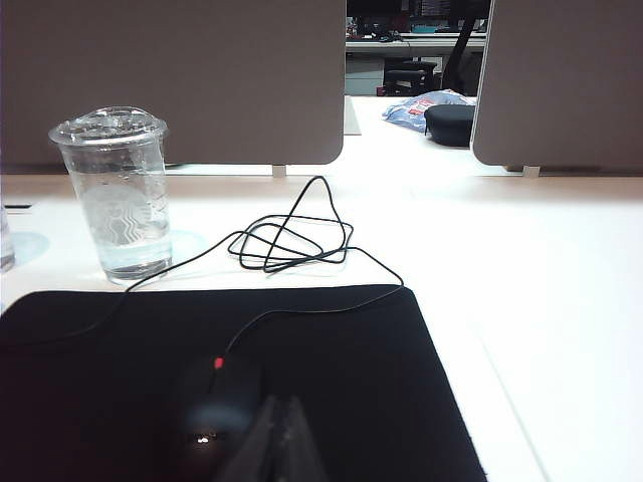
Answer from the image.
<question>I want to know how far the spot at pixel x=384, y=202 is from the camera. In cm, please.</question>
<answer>About 64.3 centimeters</answer>
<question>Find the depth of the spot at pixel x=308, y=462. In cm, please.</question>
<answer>About 7.9 centimeters</answer>
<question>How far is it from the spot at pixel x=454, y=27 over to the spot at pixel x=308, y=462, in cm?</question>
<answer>About 390.8 centimeters</answer>
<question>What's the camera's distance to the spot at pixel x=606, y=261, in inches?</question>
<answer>About 19.4 inches</answer>
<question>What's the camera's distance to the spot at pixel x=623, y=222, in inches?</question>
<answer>About 23.0 inches</answer>
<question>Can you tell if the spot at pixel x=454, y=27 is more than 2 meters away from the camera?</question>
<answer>Yes</answer>
